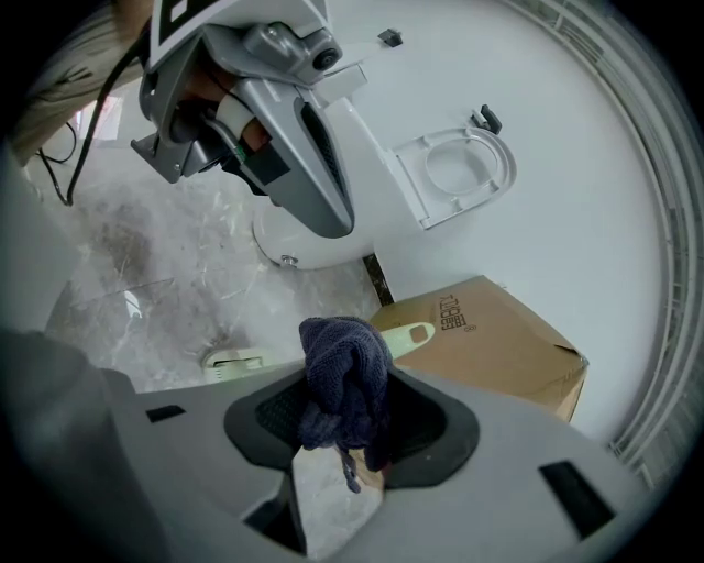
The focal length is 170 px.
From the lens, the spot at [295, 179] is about 7.3 cm away.
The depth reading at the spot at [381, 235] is 43.8 cm.
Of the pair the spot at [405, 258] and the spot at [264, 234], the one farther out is the spot at [405, 258].
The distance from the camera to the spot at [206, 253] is 32.6 cm.
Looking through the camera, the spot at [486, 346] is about 29.2 cm away.
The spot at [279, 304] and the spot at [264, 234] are 20.8 cm apart.
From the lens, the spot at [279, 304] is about 47.4 cm away.
